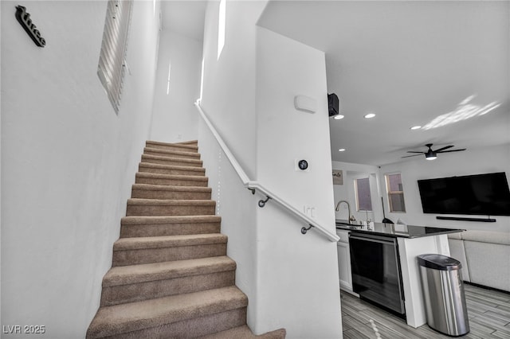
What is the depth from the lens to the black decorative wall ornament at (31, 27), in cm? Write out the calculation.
Edges: (16, 6), (43, 47)
Real size across the line of sight ~ 14.6 cm
Apparent size = sqrt((43 - 16)**2 + (47 - 6)**2) = 49 px
Focal length ~ 200 px
Depth = focal length * real size / apparent size = 200 * 14.6 / 49 = 59.6 cm
